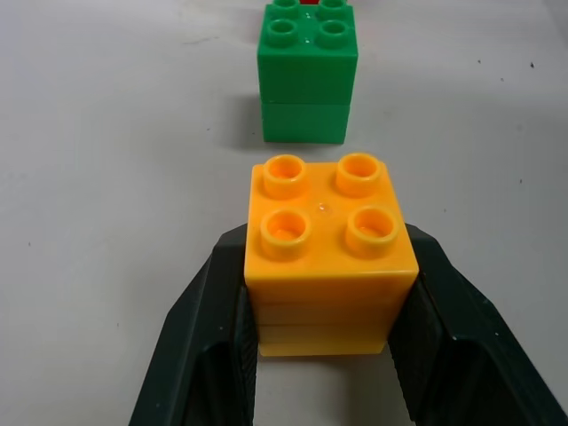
more remote of the yellow-orange cube at [331, 257] and the green cube at [308, 71] = the green cube
the yellow-orange cube at [331, 257] aperture needed = 0.03m
distance from the yellow-orange cube at [331, 257] to the green cube at [308, 71] = 0.07m
